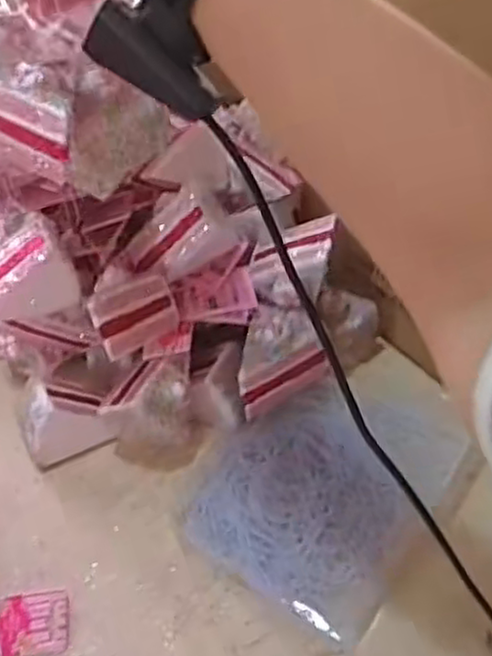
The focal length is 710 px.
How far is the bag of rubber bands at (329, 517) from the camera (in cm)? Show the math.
Edges: (443, 414), (302, 623)
Real size ≈ 20.0 cm
Size in the image = sqrt((443 - 302)^2 + (623 - 414)^2) = 252 px
Depth = focal length * real size / size in the image = 710 * 20.0 / 252 = 56.3 cm
